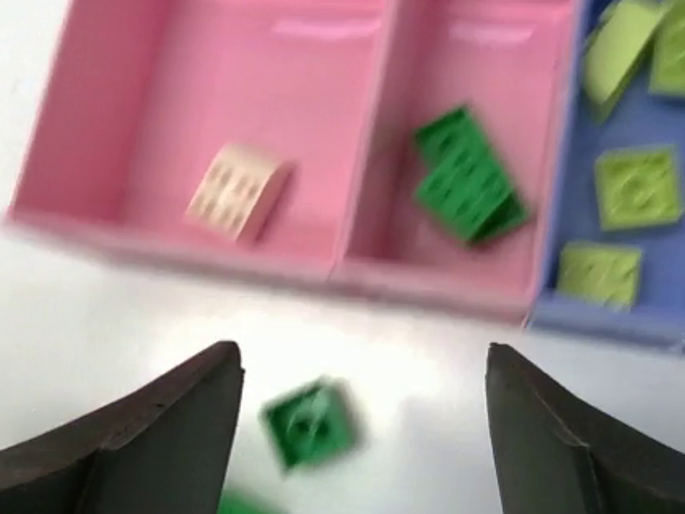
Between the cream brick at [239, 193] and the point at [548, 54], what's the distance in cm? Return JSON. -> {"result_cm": 16.6}
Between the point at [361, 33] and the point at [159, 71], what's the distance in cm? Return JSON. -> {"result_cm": 11.4}
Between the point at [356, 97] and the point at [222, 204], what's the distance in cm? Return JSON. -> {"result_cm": 8.8}
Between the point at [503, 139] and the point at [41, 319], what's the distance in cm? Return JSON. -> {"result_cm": 25.8}
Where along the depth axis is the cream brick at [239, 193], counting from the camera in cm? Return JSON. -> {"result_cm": 30.7}
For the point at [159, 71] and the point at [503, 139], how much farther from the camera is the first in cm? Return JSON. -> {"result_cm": 5.5}
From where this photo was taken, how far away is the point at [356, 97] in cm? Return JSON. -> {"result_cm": 32.9}
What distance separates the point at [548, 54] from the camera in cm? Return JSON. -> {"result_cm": 31.0}
